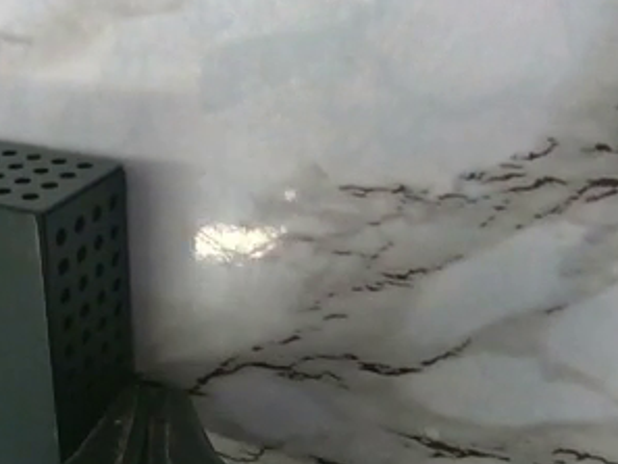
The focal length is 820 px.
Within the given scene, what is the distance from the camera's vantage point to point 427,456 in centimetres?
13.5

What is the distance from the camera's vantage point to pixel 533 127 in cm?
11.2

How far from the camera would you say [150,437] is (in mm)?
112

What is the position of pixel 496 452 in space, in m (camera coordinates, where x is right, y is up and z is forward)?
(0.029, -0.035, 0.131)

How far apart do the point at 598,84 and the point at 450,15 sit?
2.0cm

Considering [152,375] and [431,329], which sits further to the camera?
[152,375]

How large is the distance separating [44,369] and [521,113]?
77 mm

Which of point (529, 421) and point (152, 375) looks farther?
point (152, 375)

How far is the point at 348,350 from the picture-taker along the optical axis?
5.22 inches

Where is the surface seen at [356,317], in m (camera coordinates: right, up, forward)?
(0.007, -0.013, 0.130)

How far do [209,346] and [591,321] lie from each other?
61mm

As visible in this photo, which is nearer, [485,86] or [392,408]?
[485,86]

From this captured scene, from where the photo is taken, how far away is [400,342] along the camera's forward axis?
0.423 ft

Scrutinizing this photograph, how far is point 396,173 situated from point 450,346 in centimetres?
2.8

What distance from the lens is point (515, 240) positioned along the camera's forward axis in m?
0.118

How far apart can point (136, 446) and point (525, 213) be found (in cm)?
6.2

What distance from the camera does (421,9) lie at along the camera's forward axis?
0.111 meters

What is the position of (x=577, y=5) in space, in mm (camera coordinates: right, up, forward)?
(32, 27, 105)

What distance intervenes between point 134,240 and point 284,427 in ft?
0.137

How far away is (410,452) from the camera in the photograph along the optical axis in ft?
0.445

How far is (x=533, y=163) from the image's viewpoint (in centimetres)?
11.3
